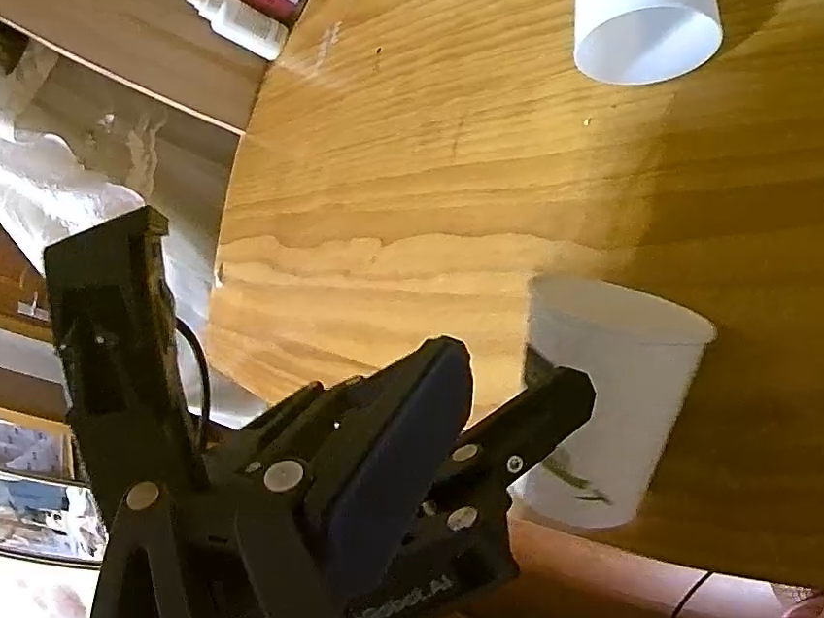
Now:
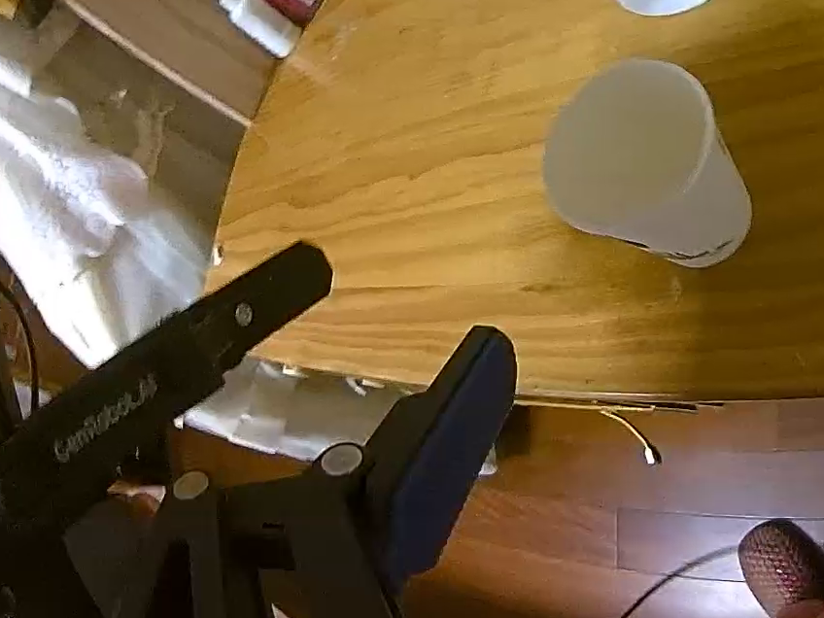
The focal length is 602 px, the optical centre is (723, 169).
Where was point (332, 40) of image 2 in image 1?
[315, 49]
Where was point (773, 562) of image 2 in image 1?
hidden
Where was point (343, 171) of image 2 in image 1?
[322, 216]
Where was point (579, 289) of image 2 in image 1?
hidden
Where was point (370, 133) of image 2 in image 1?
[345, 177]
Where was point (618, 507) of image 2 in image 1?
hidden
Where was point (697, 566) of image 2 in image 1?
hidden
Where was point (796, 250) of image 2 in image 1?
[779, 430]
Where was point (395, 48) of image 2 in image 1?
[370, 73]
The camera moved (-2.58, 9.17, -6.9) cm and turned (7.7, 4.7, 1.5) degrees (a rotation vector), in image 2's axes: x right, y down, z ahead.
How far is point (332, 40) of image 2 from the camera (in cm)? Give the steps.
Same point in image 1: (315, 49)
Lens distortion: too large to triangulate
Depth by eye ≈ 52.0 cm
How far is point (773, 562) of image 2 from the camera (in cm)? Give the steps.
Same point in image 1: hidden, so can't triangulate
Depth by eye ≈ 77.4 cm
